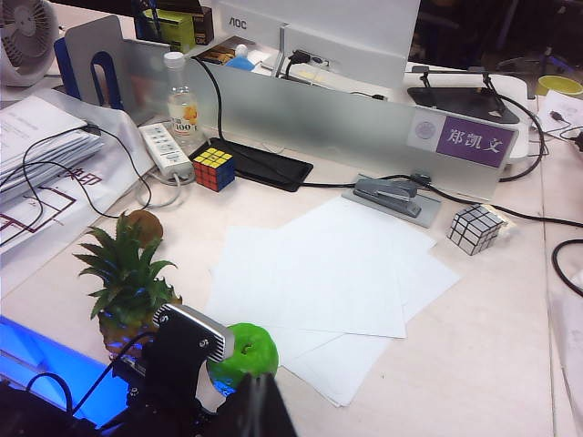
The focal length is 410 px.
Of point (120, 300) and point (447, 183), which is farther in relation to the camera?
point (447, 183)

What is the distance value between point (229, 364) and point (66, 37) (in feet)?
2.469

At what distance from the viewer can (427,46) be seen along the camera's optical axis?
1.982 meters

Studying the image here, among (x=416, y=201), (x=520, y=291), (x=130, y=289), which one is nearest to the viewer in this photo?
(x=130, y=289)

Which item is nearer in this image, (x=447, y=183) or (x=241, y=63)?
(x=447, y=183)

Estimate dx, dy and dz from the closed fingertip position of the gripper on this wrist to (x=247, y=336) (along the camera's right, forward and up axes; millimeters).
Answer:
(-46, 368, -96)

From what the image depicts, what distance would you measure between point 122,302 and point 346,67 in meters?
0.721

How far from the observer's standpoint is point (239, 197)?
2.731ft

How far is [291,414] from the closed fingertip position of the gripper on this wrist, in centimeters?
46.5

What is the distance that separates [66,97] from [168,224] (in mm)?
433

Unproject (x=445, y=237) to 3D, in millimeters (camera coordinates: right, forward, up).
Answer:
(276, 768, -37)

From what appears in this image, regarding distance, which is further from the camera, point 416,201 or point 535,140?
point 535,140

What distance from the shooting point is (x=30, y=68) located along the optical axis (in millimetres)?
1006

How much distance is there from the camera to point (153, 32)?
1093 millimetres

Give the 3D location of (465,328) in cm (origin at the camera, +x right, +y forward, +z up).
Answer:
(25.0, 61.9, -16.5)

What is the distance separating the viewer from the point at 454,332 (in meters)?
0.611

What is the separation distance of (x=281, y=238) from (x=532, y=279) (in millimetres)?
429

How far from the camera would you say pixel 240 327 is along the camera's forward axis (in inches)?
18.57

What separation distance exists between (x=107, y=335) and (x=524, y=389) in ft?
1.740

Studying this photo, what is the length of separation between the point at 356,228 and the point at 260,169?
0.841 feet

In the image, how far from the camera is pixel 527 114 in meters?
1.035

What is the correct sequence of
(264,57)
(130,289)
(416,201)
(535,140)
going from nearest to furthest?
(130,289), (416,201), (535,140), (264,57)

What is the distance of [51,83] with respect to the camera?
3.486ft

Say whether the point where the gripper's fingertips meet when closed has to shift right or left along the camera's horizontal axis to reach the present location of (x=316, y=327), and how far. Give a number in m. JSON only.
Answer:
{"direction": "right", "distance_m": 0.038}

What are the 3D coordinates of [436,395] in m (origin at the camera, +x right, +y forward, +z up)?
(0.181, 0.538, -0.231)

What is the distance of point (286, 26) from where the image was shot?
3.245 ft

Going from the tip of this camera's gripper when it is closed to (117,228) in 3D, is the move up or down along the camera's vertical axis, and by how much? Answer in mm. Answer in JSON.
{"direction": "up", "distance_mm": 24}
